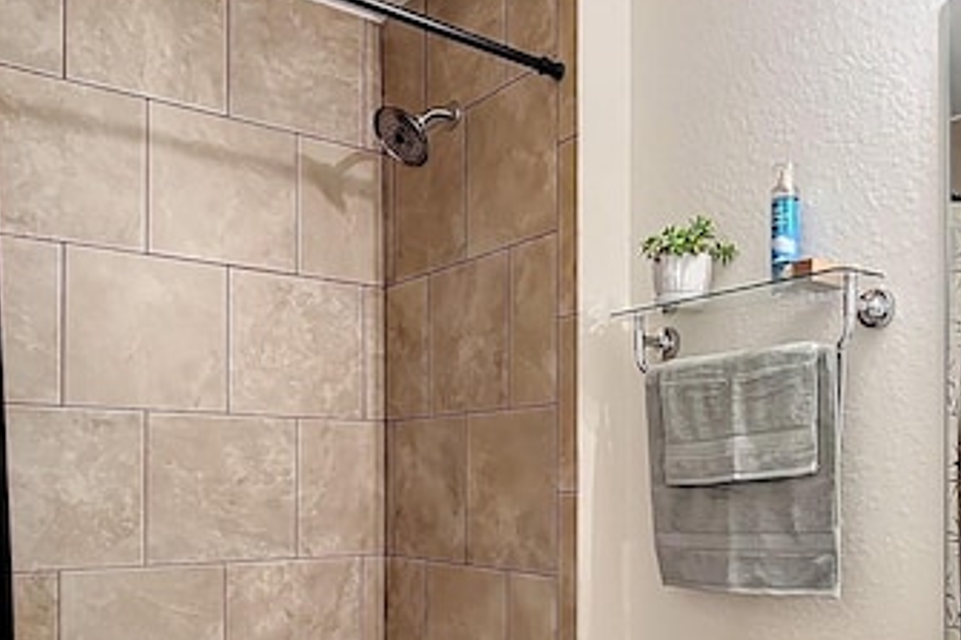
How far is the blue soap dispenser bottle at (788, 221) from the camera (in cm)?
155.1
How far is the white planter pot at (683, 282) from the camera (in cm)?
171.1
